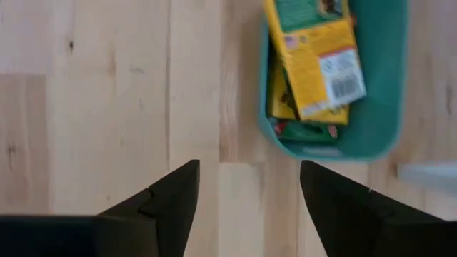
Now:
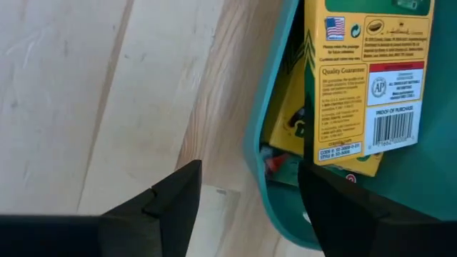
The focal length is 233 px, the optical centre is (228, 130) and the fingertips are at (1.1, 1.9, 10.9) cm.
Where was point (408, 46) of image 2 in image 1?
[339, 38]
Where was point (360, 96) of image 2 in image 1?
[318, 74]
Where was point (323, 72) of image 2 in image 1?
[292, 66]
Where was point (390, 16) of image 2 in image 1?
[321, 26]
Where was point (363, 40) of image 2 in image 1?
[309, 43]
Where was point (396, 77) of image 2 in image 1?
[338, 58]
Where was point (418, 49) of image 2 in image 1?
[346, 38]
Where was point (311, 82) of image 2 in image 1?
[287, 74]
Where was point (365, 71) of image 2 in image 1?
[316, 59]
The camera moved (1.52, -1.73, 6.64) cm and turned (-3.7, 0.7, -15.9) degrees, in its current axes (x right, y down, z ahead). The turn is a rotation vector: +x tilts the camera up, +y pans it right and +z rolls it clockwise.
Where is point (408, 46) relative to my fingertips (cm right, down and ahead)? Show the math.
In image 1: (339, 38)
Lens distortion: small
Without the rotation = (339, 38) rotated by (3.7, -0.7, 15.9) degrees = (361, 56)
Parallax in x = 361 - 408 = -47 px
Pixels from centre = 361 - 228 = 133 px
Depth = (focal length * move right - pixels from centre * move ahead) / parallax = (233 * 1.52 - 133 * 6.64) / (-47) = (354.16 - 883.12) / (-47) = -528.96 / (-47) = 11.3 cm
Right of the camera = (x - centre x) * depth / focal length = (408 - 228) * 11.3 / 233 = 8.7 cm
Down from the camera = (y - centre y) * depth / focal length = (46 - 130) * 11.3 / 233 = -4.1 cm
Offset = (right, down, depth) - fingertips = (8.7, -4.1, 11.3) - (1.1, 1.9, 10.9) = (7.6, -6.0, 0.4) cm
Would closing now pinch that exact spot? no
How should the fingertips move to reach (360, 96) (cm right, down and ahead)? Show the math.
In image 1: (318, 74)
Lens distortion: small
Without the rotation = (318, 74) rotated by (3.7, -0.7, 15.9) degrees = (330, 85)
Parallax in x = 330 - 360 = -30 px
Pixels from centre = 330 - 228 = 102 px
Depth = (focal length * move right - pixels from centre * move ahead) / parallax = (233 * 1.52 - 102 * 6.64) / (-30) = (354.16 - 677.28) / (-30) = -323.12 / (-30) = 10.8 cm
Right of the camera = (x - centre x) * depth / focal length = (360 - 228) * 10.8 / 233 = 6.1 cm
Down from the camera = (y - centre y) * depth / focal length = (96 - 130) * 10.8 / 233 = -1.6 cm
Offset = (right, down, depth) - fingertips = (6.1, -1.6, 10.8) - (1.1, 1.9, 10.9) = (5.0, -3.5, -0.1) cm
Would closing now pinch that exact spot? no
